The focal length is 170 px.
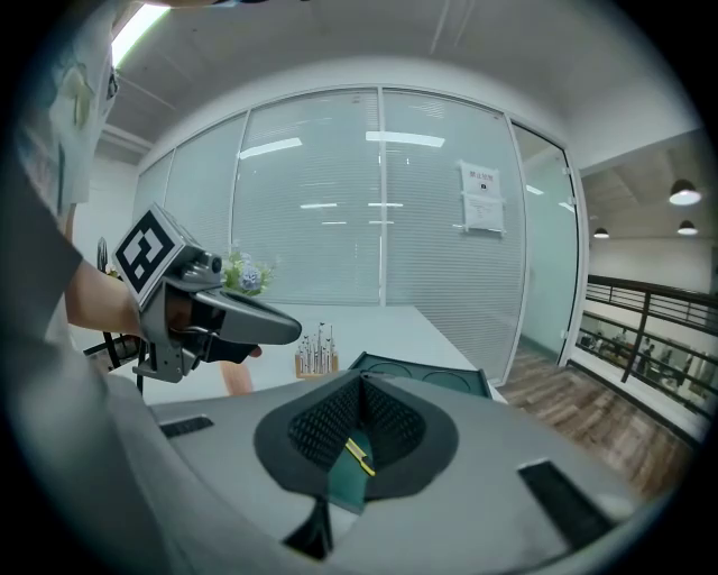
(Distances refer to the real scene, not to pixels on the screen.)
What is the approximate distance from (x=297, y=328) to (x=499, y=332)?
1.488 metres

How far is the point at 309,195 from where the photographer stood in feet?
3.289

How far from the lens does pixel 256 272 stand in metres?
0.287

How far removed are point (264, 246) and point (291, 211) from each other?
0.301 m

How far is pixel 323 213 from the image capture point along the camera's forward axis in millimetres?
1012

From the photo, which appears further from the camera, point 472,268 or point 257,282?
point 472,268

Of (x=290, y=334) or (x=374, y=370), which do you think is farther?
(x=374, y=370)

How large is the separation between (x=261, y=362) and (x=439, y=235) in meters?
1.113

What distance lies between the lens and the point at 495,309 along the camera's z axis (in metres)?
1.037

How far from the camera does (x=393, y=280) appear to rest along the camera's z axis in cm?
104.7

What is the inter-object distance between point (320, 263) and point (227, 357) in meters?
0.919

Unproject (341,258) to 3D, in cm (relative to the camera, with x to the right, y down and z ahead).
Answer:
(-11.0, -15.1, 103.8)

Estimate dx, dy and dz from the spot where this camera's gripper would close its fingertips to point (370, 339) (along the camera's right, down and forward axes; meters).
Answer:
(0.049, 0.155, 0.497)

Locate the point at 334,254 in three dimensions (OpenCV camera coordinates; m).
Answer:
(-0.153, -0.180, 1.037)

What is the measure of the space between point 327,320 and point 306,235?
570 millimetres

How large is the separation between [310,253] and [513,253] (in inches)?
56.67

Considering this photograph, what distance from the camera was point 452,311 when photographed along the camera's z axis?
3.458 ft

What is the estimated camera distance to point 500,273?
3.290ft

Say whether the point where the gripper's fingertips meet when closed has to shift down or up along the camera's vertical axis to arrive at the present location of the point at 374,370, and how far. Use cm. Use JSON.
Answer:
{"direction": "down", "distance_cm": 11.6}

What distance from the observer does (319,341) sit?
15.42 inches

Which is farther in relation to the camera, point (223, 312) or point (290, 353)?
point (290, 353)

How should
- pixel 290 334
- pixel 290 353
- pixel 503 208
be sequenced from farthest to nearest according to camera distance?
pixel 503 208 → pixel 290 353 → pixel 290 334

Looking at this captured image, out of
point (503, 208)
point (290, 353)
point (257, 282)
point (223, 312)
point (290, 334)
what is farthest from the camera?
point (503, 208)

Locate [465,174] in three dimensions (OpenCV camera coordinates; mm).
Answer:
(719, -740, 927)

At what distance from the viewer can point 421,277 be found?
40.87 inches

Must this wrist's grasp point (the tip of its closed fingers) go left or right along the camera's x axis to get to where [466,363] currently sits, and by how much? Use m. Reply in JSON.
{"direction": "right", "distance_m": 0.311}

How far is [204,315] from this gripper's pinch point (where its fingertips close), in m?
0.129
